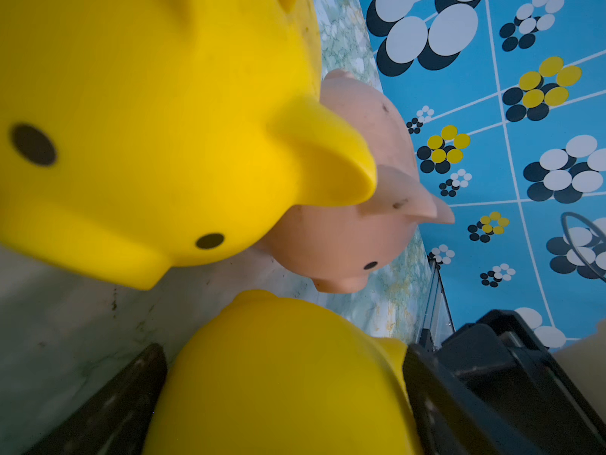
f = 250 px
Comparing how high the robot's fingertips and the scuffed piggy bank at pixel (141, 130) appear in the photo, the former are lower.
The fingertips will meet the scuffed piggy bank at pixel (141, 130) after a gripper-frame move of 2.8 centimeters to the left, 7.9 centimeters up and 1.0 centimeters back.
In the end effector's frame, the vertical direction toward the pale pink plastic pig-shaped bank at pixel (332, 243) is up.
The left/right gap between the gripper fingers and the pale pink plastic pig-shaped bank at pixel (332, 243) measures 2.6 centimeters to the right.
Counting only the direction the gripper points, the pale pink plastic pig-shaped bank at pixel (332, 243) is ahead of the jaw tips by 4.1 centimeters.
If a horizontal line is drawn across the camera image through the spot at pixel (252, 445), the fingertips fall above it.
